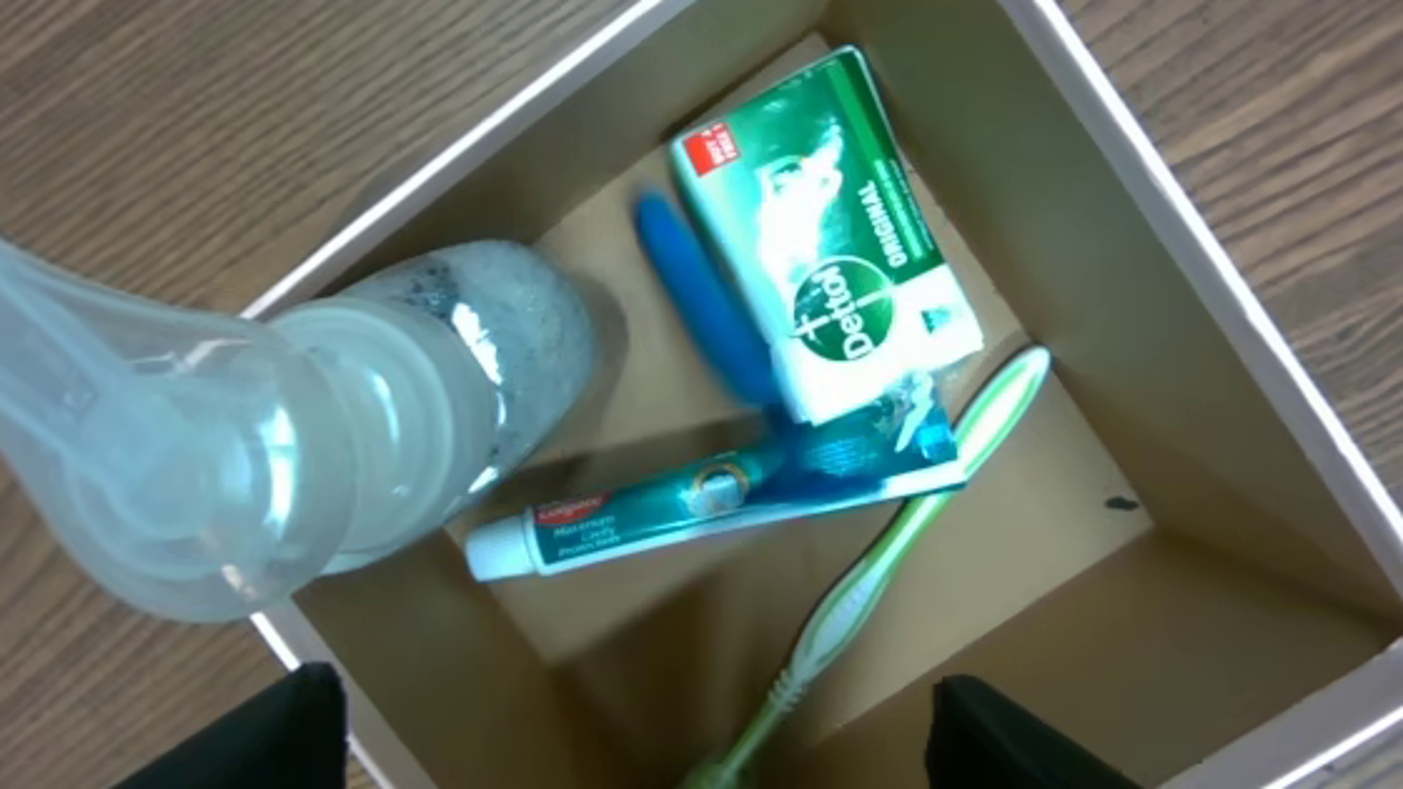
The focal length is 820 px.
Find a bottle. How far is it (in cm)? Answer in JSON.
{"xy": [236, 452], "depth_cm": 9.0}
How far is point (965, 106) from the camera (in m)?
0.19
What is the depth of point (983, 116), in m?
0.18
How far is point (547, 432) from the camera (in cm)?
15.9
